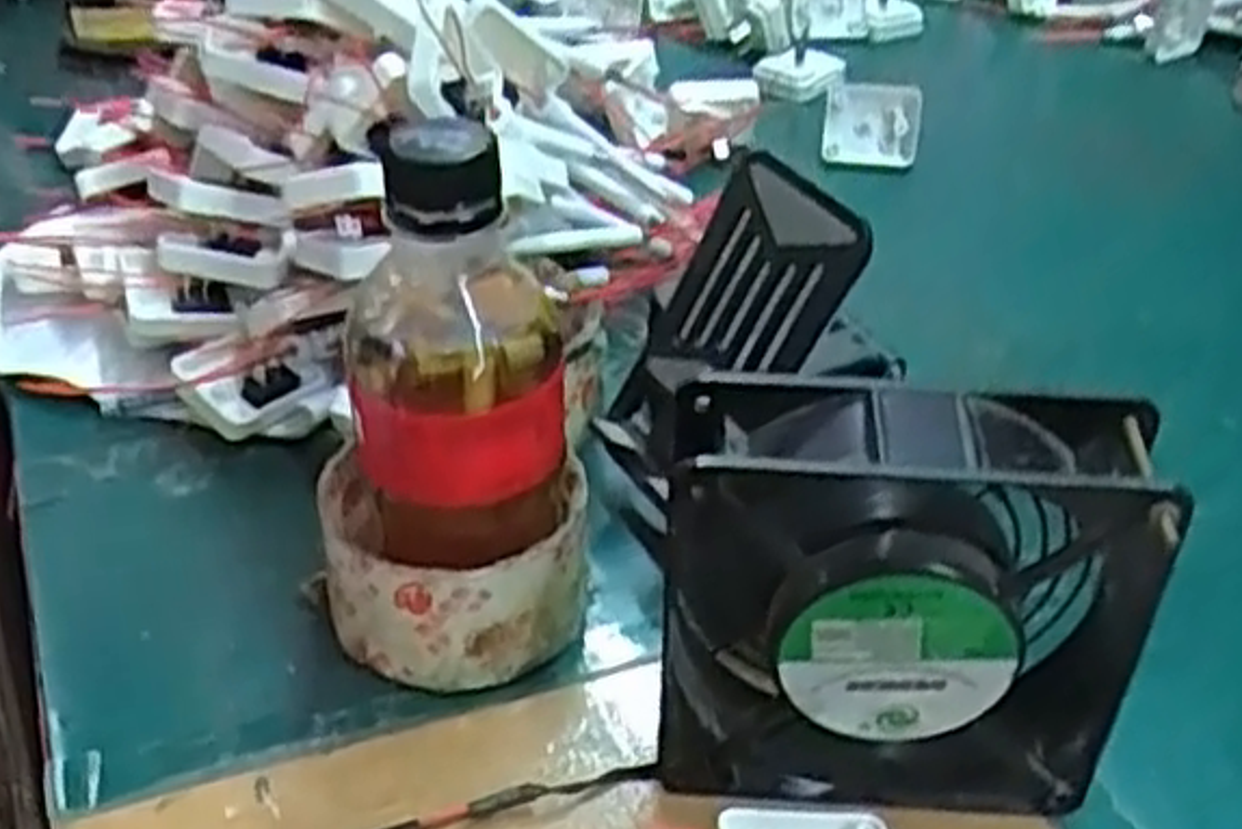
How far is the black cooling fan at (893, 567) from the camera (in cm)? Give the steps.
Edge pixels: (665, 540), (1185, 540)
Physical size ≈ 13.9 cm
Apparent size = 1185 - 665 = 520 px
Focal length ≈ 1340 px
Depth = focal length · physical size / apparent size = 1340 · 13.9 / 520 = 35.8 cm
